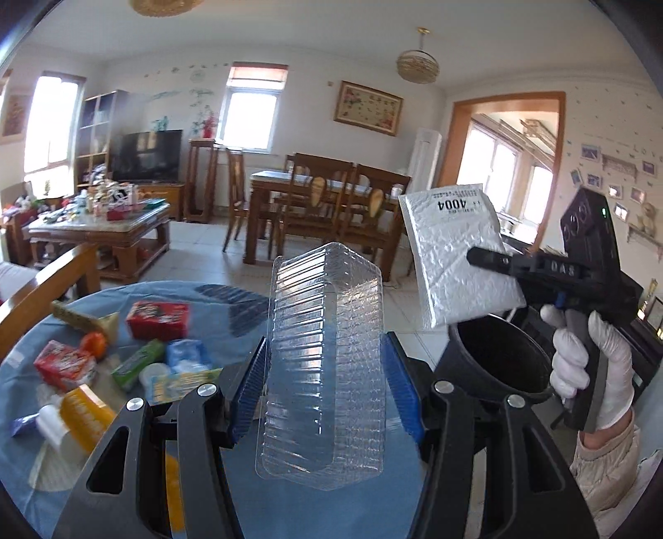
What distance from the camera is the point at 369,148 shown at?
138.42 inches

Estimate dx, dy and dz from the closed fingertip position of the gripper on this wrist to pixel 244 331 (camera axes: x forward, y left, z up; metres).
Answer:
(0.220, 0.117, -0.041)

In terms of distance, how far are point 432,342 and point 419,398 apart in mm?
1877

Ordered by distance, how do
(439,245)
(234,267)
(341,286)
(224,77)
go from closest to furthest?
1. (341,286)
2. (439,245)
3. (234,267)
4. (224,77)

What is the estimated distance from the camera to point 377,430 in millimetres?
100

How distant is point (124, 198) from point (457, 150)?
14.550ft

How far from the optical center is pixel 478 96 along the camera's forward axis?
2.53 m

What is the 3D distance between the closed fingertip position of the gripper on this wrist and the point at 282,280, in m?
0.04

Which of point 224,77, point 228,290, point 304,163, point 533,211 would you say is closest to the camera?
point 228,290

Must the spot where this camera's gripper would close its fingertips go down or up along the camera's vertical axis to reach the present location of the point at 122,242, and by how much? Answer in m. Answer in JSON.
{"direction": "up", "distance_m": 0.297}

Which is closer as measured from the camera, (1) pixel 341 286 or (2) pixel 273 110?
(1) pixel 341 286

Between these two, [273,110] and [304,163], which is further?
[273,110]

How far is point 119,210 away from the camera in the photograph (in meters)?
1.48

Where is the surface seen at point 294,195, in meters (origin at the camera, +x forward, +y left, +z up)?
(2.050, 0.259, 0.696)

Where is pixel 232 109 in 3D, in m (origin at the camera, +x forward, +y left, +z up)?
(3.012, 1.382, 2.516)

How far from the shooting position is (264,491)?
15.7 centimetres

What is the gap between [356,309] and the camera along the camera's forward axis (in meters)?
0.12

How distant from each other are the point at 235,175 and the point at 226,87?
1986 millimetres

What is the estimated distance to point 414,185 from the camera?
11.711 ft

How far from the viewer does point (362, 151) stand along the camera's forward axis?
3.53 meters

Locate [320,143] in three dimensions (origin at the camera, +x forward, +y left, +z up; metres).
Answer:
(3.413, 0.087, 2.003)

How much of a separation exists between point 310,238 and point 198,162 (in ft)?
6.37

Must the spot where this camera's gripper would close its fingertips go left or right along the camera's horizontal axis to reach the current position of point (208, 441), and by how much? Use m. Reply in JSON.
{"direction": "left", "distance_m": 0.030}

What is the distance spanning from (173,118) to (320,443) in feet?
14.31

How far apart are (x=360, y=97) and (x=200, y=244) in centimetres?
306.4

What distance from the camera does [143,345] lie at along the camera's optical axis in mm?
268

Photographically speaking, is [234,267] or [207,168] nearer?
[234,267]
